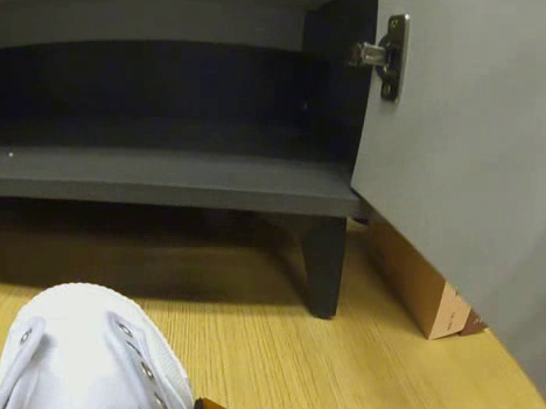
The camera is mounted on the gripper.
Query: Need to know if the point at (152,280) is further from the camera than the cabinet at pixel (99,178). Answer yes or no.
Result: Yes.
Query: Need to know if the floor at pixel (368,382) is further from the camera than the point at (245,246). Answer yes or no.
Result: No.
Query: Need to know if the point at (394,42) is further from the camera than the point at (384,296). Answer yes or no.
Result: No.
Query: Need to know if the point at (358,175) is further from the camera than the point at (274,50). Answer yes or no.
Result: No.
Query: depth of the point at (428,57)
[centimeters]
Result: 17.3 cm.
